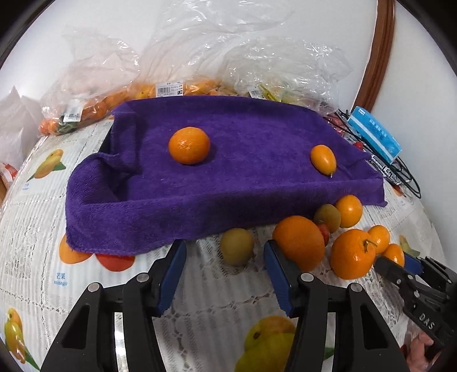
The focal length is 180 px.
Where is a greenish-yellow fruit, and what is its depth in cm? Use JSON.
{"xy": [237, 246], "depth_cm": 11.1}
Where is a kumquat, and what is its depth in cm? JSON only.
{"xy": [322, 159], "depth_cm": 18.7}
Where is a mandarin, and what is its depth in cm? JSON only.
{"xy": [189, 145], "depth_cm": 15.8}
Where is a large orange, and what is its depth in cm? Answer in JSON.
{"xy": [298, 243], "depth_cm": 9.9}
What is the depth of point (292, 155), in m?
0.22
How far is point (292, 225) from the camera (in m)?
0.11
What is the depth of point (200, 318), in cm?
9.3
